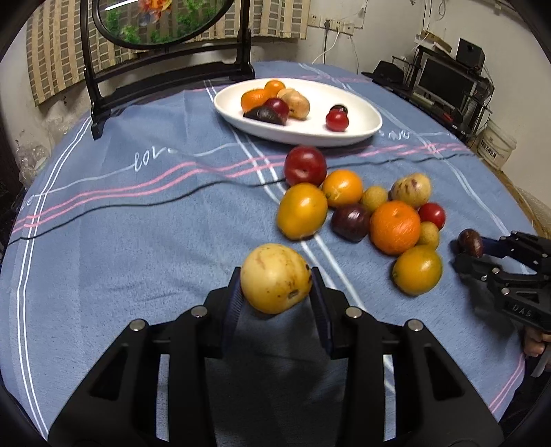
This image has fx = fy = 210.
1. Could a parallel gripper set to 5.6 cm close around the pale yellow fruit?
Yes.
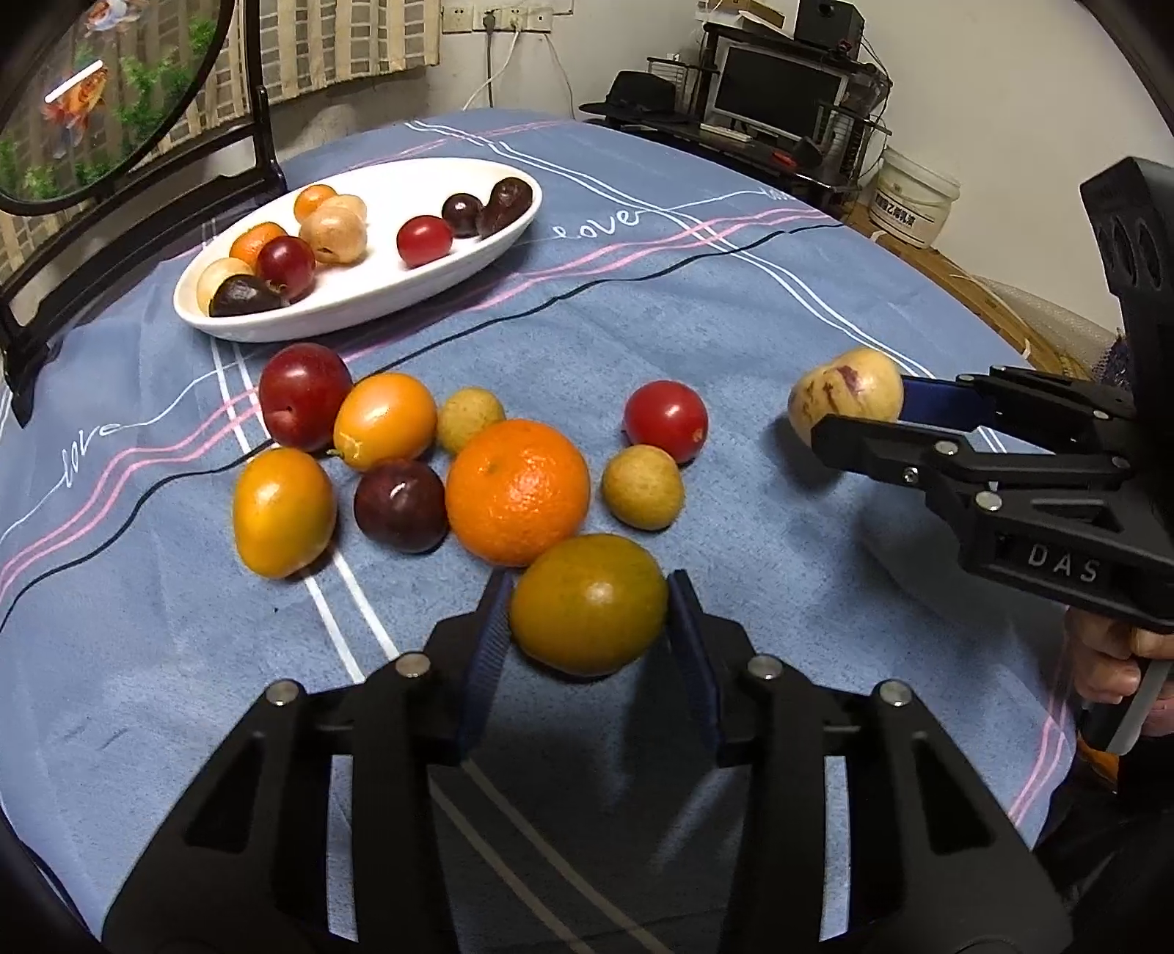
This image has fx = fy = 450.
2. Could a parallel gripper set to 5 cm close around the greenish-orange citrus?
Yes.
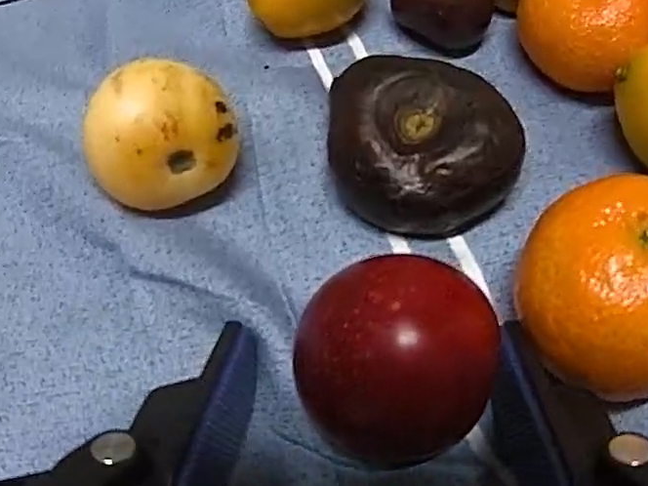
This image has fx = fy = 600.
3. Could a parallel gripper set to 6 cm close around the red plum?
Yes.
